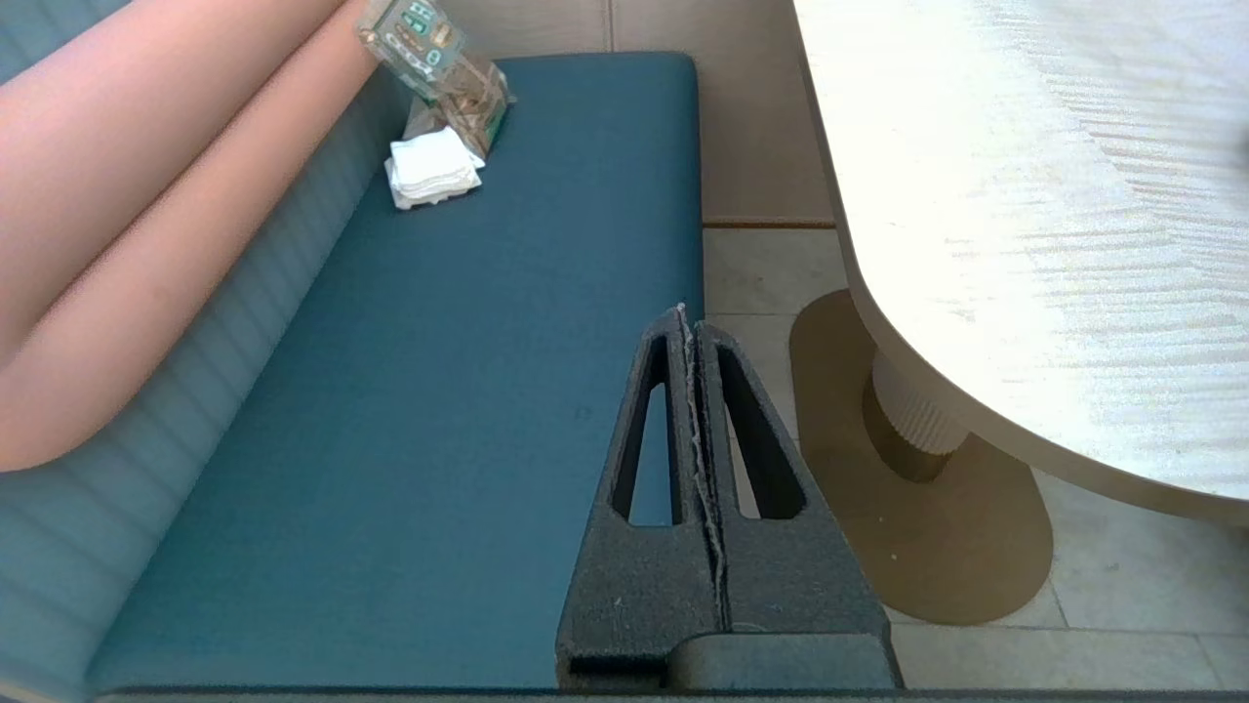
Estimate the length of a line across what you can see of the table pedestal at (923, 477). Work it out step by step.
True size ~ 77.1 cm
Endpoints: (827, 296), (998, 617)
Size in the image = sqrt((998 - 827)**2 + (617 - 296)**2) = 364 px
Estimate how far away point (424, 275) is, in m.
0.927
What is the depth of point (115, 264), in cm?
57.7
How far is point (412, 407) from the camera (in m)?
0.762
